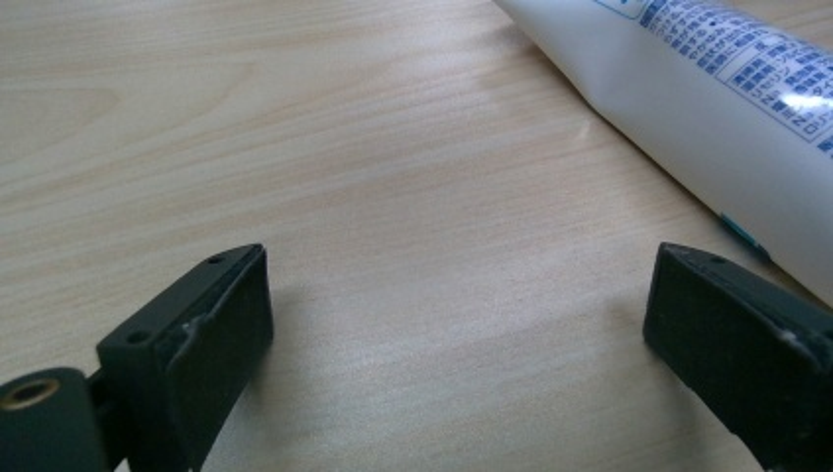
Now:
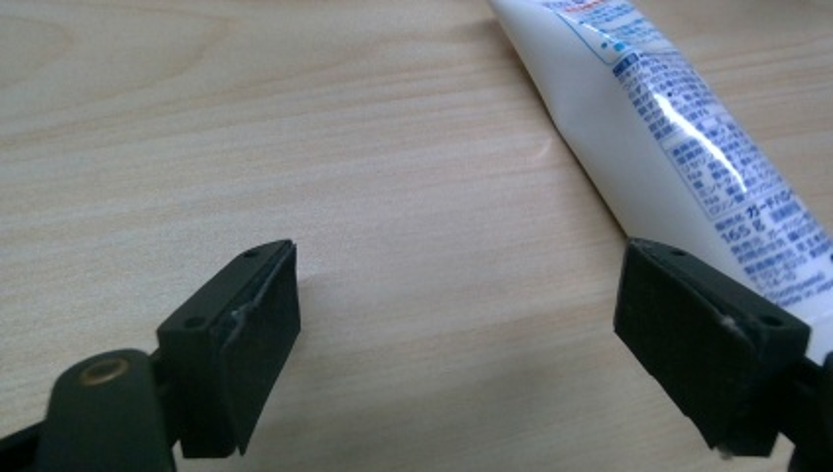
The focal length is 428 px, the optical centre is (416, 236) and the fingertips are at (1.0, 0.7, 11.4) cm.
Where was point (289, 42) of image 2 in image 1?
[309, 72]
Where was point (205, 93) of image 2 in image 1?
[230, 124]
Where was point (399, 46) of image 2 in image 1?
[415, 60]
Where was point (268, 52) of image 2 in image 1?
[288, 83]
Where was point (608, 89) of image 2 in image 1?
[638, 42]
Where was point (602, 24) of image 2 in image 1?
out of view
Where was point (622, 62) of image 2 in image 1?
[648, 10]
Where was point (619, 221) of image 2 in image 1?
[692, 191]
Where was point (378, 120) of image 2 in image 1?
[399, 126]
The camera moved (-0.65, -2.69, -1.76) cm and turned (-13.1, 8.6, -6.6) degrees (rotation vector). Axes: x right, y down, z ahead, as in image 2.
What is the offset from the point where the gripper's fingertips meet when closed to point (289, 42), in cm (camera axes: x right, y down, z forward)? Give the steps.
Match in image 1: (309, 72)
Lens distortion: small
Corrected for the turn = (309, 72) rotated by (13.1, -8.6, 6.6) degrees = (248, -84)
Disparity in y = -84 - 42 = -126 px
Pixels from centre = -84 - 236 = -320 px
Depth = (focal length × move down - pixels from centre × move ahead) / disparity = (428 × (-2.69) - (-320) × (-1.76)) / (-126) = (-1151.32 - 563.2) / (-126) = -1714.52 / (-126) = 13.6 cm
Right of the camera = (x - centre x) × depth / focal length = (289 - 416) × 13.6 / 428 = -4.0 cm
Down from the camera = (y - centre y) × depth / focal length = (42 - 236) × 13.6 / 428 = -6.2 cm
From the fingertips = (right, down, depth) - fingertips = (-4.0, -6.2, 13.6) - (1.0, 0.7, 11.4) = (-5.0, -6.9, 2.2) cm
Between the fingers? no
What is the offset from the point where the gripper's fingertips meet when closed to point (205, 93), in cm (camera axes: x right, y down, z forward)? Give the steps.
Match in image 1: (230, 124)
Lens distortion: small
Corrected for the turn = (230, 124) rotated by (13.1, -8.6, 6.6) degrees = (146, -35)
Disparity in y = -35 - 93 = -128 px
Pixels from centre = -35 - 236 = -271 px
Depth = (focal length × move down - pixels from centre × move ahead) / disparity = (428 × (-2.69) - (-271) × (-1.76)) / (-128) = (-1151.32 - 476.96) / (-128) = -1628.28 / (-128) = 12.7 cm
Right of the camera = (x - centre x) × depth / focal length = (205 - 416) × 12.7 / 428 = -6.3 cm
Down from the camera = (y - centre y) × depth / focal length = (93 - 236) × 12.7 / 428 = -4.2 cm
From the fingertips = (right, down, depth) - fingertips = (-6.3, -4.2, 12.7) - (1.0, 0.7, 11.4) = (-7.3, -4.9, 1.3) cm
Between the fingers? no
